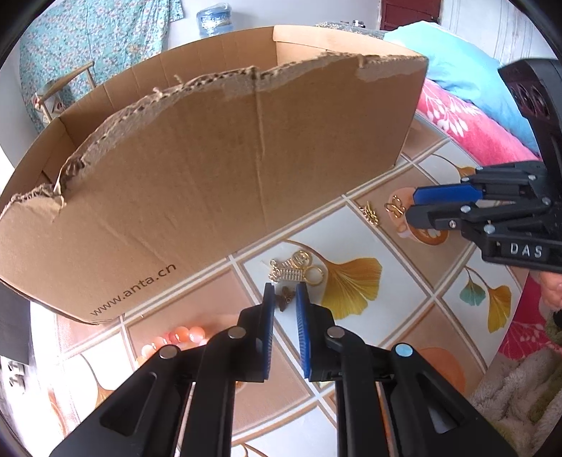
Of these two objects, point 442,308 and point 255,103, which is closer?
point 255,103

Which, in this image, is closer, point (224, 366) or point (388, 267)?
point (224, 366)

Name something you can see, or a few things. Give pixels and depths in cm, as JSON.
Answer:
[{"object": "gold cluster charm", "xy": [294, 271], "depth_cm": 14.2}, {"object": "small dark butterfly charm", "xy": [283, 300], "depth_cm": 13.1}, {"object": "cardboard box", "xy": [210, 158], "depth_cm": 8.5}]

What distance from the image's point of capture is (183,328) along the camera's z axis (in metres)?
0.118

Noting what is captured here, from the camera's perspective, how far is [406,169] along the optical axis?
19.5cm

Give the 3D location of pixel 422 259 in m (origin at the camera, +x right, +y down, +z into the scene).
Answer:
(0.107, 0.022, 0.140)

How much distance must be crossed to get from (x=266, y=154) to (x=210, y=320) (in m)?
0.103

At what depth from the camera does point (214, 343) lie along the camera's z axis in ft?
0.232

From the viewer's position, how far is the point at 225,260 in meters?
0.149

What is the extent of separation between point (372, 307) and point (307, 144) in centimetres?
10.5

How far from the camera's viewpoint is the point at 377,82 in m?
0.098

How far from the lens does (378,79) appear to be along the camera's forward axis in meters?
0.095

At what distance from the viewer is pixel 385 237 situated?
152mm

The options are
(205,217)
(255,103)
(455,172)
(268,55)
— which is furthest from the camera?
(268,55)

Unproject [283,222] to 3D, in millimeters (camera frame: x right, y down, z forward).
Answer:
(2, -5, 157)

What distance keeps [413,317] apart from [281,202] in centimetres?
11.7

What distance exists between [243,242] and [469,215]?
0.158 m

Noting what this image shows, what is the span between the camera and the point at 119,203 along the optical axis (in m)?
0.071
